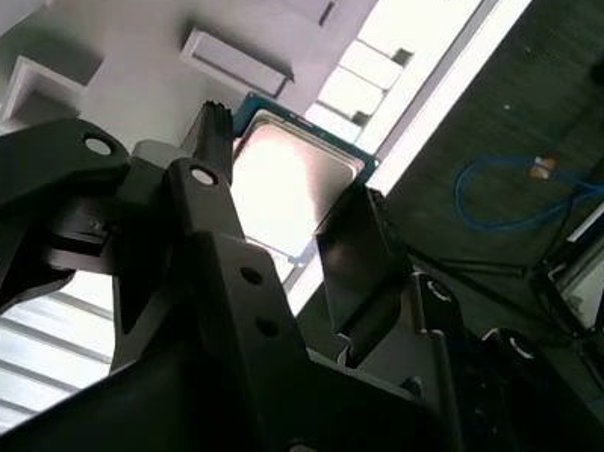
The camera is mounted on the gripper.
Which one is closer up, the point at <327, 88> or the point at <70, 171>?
The point at <70, 171>.

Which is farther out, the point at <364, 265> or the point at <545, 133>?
The point at <545, 133>.

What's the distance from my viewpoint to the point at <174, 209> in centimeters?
Approx. 9.9 centimetres.

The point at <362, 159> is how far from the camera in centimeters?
Approx. 14.8 centimetres.

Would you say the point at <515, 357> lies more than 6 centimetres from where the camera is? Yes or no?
Yes.

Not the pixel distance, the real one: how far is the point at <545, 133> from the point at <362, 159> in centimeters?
Approx. 127.5 centimetres.

